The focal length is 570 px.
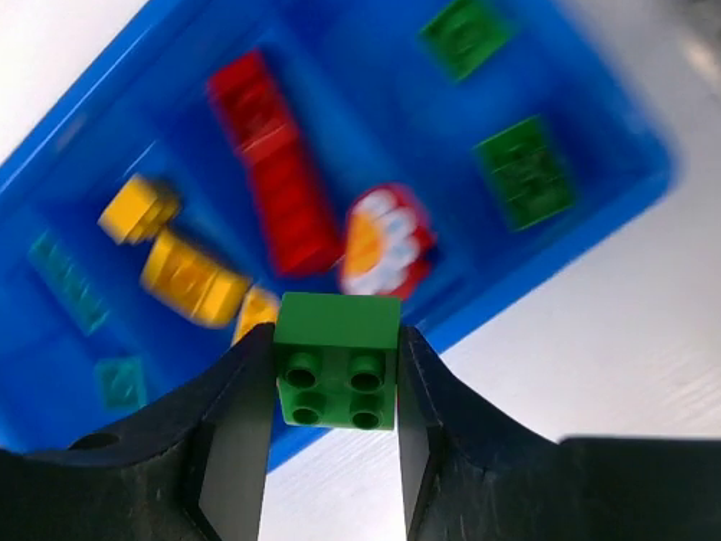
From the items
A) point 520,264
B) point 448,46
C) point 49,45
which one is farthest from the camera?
point 49,45

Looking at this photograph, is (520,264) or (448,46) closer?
(520,264)

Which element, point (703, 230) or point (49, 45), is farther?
point (49, 45)

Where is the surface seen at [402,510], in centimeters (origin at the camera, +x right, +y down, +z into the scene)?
(2.5, 14.6, 34.4)

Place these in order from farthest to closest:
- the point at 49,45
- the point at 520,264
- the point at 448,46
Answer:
the point at 49,45
the point at 448,46
the point at 520,264

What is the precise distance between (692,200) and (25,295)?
40.0 centimetres

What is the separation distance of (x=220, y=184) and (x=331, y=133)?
67mm

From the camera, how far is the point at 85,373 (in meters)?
0.365

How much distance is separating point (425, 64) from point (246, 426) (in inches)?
9.48

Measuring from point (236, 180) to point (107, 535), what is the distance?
10.95 inches

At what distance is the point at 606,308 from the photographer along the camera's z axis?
299 mm

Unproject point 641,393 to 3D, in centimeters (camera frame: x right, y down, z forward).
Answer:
(15.1, 6.6, 30.2)

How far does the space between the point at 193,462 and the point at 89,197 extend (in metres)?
0.307

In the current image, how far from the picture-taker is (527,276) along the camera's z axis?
224 mm

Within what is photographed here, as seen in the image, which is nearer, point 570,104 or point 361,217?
point 570,104

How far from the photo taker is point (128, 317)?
1.018ft

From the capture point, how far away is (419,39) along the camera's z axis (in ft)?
0.969

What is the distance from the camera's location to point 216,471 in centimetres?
8.6

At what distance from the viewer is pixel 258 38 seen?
306mm

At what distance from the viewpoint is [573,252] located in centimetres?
21.9

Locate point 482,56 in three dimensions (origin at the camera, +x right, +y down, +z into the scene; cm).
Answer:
(5.9, -10.3, 27.2)

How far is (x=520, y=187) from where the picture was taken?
10.81 inches

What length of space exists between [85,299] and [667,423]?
337 mm
